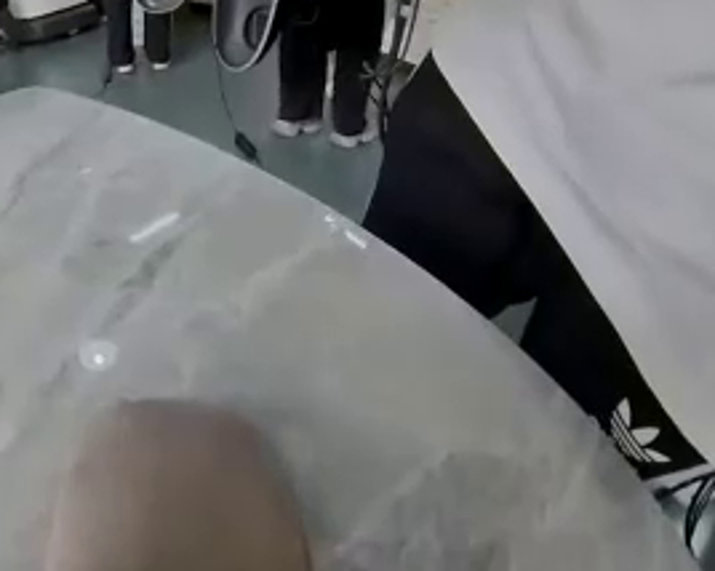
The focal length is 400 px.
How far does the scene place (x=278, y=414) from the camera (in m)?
0.171

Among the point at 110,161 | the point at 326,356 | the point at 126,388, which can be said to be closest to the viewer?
the point at 126,388

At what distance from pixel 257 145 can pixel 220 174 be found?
5.551 ft

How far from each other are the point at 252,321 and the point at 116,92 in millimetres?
2618

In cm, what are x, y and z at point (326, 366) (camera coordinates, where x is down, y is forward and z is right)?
(3.8, 19.7, -1.4)

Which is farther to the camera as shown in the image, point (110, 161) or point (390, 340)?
point (110, 161)

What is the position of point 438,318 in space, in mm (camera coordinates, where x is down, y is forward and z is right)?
(17, 243, 45)

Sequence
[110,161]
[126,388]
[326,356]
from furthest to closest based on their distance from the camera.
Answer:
1. [110,161]
2. [326,356]
3. [126,388]

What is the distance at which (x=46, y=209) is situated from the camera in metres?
0.222

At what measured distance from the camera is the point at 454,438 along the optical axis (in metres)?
0.194

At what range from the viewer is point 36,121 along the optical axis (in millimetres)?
303

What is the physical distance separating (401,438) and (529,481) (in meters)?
0.071

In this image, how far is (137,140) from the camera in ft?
0.979

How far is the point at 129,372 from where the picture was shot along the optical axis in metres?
0.161

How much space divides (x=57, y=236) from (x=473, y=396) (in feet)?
0.833

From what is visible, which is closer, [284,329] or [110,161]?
[284,329]

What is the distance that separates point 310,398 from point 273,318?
48 millimetres

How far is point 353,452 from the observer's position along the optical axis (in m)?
0.172

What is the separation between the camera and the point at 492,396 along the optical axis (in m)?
0.219

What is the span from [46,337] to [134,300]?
5.0 cm

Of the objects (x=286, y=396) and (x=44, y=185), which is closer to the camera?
(x=286, y=396)

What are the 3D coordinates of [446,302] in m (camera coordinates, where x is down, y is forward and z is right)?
(0.009, 0.254, 0.051)

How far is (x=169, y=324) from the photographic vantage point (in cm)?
18.6
